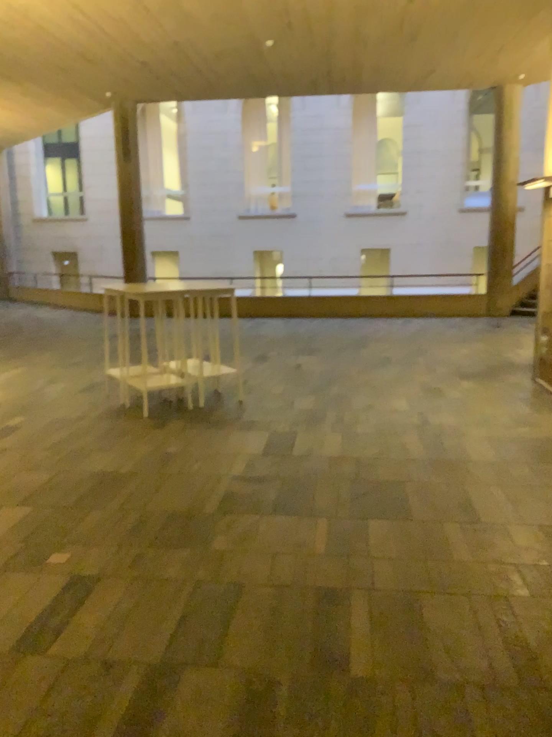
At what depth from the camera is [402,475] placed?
13.6ft

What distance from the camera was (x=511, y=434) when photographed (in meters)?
4.85

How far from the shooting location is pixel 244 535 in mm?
3357

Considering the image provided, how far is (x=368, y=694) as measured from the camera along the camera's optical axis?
7.04 feet

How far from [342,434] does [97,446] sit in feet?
6.24

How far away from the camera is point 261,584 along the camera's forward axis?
2.86m

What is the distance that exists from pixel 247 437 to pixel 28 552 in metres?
2.00

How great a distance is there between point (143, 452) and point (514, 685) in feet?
10.1

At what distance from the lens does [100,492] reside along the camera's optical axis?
155 inches

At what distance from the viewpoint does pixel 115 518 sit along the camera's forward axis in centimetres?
357

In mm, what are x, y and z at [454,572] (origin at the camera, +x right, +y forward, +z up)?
(855, 2930, -1011)

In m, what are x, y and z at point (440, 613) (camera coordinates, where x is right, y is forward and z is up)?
(0.70, 2.61, -1.07)

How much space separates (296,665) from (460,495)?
1.88 meters

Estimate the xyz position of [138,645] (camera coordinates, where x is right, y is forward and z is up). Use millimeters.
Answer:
(-540, 2426, -1120)

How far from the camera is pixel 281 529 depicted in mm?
3426

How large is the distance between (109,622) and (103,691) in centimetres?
41

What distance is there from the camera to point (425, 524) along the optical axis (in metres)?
3.45

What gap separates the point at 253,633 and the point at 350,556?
0.79m
